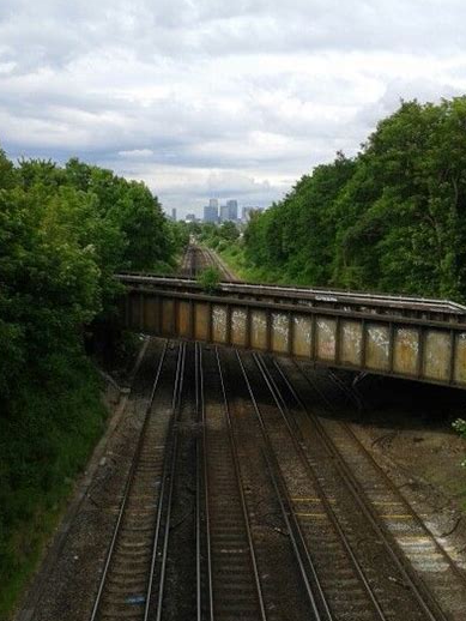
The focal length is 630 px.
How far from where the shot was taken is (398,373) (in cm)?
2614

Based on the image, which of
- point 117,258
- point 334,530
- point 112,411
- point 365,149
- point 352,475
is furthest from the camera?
point 365,149

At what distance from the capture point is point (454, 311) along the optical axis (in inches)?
1017

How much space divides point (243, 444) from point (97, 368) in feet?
41.9

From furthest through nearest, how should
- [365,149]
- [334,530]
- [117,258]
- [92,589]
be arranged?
[365,149]
[117,258]
[334,530]
[92,589]

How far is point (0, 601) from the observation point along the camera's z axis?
1382 cm

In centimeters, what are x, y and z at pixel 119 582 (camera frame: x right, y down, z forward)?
(-275, 656, 1519)

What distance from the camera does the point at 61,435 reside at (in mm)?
22317

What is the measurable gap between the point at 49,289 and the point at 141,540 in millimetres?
8146

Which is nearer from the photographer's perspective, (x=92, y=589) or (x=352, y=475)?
(x=92, y=589)

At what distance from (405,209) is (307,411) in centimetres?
1851

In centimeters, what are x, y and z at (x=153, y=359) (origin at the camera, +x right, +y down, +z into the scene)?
(-521, 320, 4156)

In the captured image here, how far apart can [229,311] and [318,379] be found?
761 centimetres

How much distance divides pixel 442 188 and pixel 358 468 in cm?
2330

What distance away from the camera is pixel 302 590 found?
1480cm

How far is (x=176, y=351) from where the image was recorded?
44352 millimetres

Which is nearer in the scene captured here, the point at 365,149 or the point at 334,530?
the point at 334,530

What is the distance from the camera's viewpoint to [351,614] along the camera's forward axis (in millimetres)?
13926

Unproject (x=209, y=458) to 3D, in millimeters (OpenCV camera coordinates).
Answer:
(-903, 5560, 23735)

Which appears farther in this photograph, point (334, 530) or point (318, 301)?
point (318, 301)

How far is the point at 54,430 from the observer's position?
22.0 m

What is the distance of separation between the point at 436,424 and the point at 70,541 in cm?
1616

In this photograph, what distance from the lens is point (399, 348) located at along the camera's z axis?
85.4 ft
